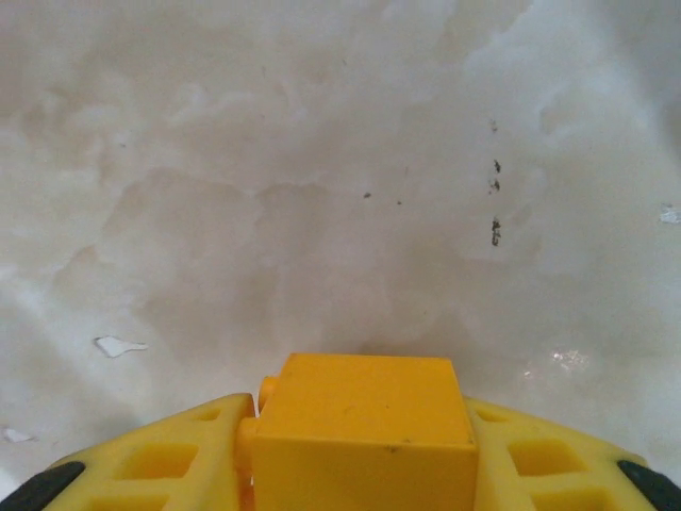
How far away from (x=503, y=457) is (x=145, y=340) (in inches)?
4.05

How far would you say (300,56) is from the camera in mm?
103

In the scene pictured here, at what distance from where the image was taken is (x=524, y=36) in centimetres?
9.5

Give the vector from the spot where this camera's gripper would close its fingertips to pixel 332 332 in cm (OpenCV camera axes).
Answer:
(-0.3, -1.5, 2.3)

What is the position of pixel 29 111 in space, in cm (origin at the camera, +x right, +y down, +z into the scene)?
(-8.6, -4.1, 11.5)

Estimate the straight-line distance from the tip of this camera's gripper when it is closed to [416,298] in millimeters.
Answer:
36

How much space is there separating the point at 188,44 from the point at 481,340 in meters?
0.108

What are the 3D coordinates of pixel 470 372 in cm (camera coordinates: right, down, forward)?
(3.5, 3.0, 11.3)

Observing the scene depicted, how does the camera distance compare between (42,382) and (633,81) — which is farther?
(42,382)

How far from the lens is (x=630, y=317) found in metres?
0.105

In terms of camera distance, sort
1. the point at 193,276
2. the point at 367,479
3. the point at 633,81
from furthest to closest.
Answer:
the point at 193,276 → the point at 633,81 → the point at 367,479

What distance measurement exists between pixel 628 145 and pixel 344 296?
0.078m

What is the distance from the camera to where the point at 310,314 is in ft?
0.380

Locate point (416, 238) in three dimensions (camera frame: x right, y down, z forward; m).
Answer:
(0.019, -0.005, 0.108)

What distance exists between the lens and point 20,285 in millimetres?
126

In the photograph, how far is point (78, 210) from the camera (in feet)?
0.389

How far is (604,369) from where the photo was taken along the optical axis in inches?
4.26

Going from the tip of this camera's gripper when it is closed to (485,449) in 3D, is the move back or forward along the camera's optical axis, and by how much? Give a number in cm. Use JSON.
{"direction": "back", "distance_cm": 2.4}

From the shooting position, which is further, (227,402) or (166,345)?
(166,345)

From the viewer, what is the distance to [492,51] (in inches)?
3.81

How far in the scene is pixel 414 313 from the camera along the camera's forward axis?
0.112m

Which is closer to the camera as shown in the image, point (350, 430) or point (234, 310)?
point (350, 430)

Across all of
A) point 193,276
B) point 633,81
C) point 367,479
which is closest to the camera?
point 367,479

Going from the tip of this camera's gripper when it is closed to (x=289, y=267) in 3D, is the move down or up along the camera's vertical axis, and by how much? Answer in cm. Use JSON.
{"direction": "up", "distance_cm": 3.3}

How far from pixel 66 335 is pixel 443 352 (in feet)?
0.371

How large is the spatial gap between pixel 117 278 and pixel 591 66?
5.30 inches

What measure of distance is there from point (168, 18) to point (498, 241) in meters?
0.101
